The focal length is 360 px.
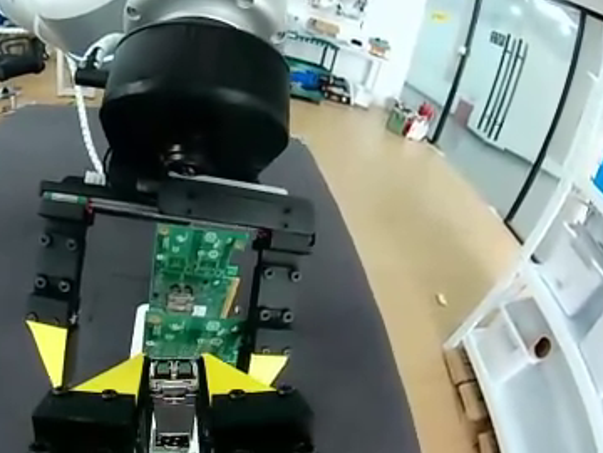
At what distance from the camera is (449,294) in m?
1.847

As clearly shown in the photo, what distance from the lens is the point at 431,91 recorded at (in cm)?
416.1

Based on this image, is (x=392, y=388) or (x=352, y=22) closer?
(x=392, y=388)

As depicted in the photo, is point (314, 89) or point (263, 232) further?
point (314, 89)

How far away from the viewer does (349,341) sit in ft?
1.297

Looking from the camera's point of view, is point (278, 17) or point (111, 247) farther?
point (111, 247)

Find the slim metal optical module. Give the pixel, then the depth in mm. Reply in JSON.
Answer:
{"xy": [171, 408], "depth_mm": 101}

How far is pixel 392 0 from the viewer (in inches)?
147.51

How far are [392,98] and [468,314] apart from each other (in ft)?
11.761

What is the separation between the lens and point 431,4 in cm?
383.4

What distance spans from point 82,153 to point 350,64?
13.714ft

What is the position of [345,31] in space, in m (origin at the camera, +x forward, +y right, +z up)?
(3.855, 0.699, 2.324)

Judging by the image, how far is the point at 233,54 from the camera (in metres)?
0.098

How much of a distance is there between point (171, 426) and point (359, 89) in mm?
4458

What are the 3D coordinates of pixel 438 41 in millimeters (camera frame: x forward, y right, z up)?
(3888, 1938, 2277)

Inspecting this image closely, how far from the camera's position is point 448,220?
8.360ft

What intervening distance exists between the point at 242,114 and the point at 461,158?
14.049ft

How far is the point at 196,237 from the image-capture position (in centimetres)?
23.4
